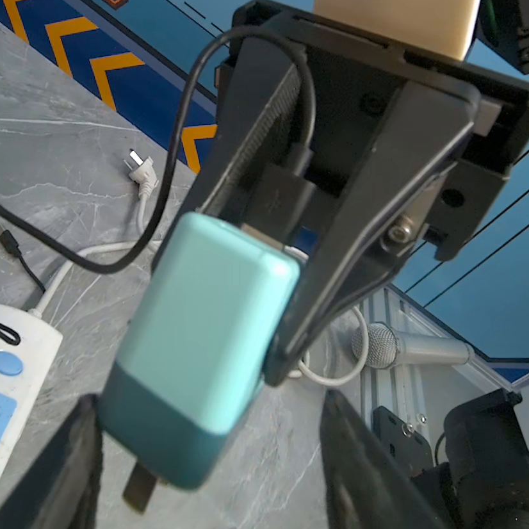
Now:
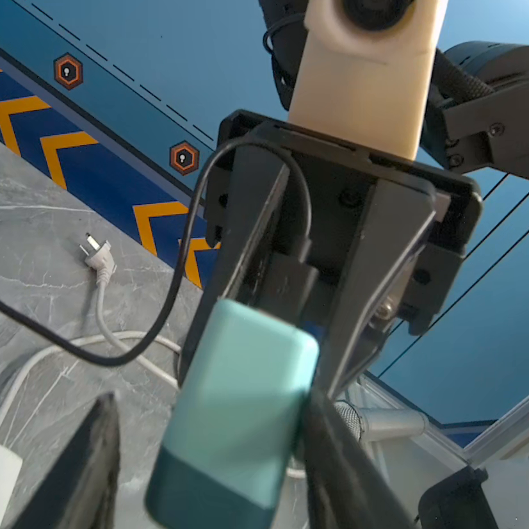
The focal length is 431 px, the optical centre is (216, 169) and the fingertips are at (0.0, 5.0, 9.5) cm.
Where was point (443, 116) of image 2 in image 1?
out of view
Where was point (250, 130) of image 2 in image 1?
[265, 22]
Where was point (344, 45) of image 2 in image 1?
out of view
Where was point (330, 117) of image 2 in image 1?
[358, 5]
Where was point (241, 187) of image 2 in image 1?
[240, 87]
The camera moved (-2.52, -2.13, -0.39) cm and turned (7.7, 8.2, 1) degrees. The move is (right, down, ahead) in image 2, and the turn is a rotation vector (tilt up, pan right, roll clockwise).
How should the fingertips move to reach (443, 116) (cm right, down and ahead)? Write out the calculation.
Same point in image 1: out of view, so can't triangulate
Depth ≈ 20.5 cm
Right of the camera = (x − centre x) × depth ÷ focal length = (443 − 216) × 20.5 ÷ 431 = 10.8 cm
Down from the camera = (y − centre y) × depth ÷ focal length = (116 − 169) × 20.5 ÷ 431 = -2.5 cm
Offset = (right, down, depth) − fingertips = (10.8, -2.5, 20.5) − (0.0, 5.0, 9.5) = (10.8, -7.5, 11.0) cm
If I closed now, would that point be between the fingertips? no
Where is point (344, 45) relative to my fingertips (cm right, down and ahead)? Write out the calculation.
Same point in image 1: out of view, so can't triangulate
Depth ≈ 13.2 cm
Right of the camera ≈ 3.9 cm
Down from the camera ≈ -3.6 cm
Offset = (right, down, depth) − fingertips = (3.9, -3.6, 13.2) − (0.0, 5.0, 9.5) = (3.9, -8.6, 3.7) cm
If I closed now, would that point be between the fingertips? no
